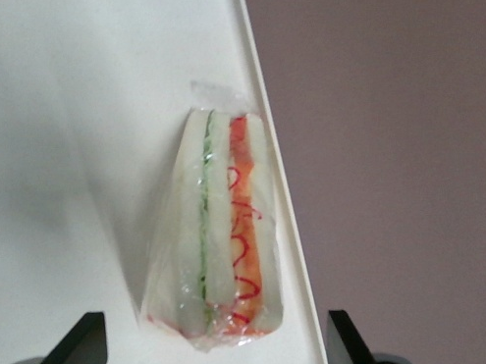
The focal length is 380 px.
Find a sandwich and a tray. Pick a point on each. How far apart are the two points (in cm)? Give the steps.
Sandwich: at (221, 234), depth ~ 19.6 cm
Tray: at (42, 144), depth ~ 21.4 cm
Gap across the image ~ 11.3 cm
Depth gap = 21.4 - 19.6 = 1.8 cm
Distance = sqrt(gap across the image**2 + depth gap**2) = sqrt(11.3**2 + 1.8**2) = 11.4 cm
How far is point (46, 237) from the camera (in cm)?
21.8
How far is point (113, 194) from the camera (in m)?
0.226
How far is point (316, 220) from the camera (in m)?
0.282
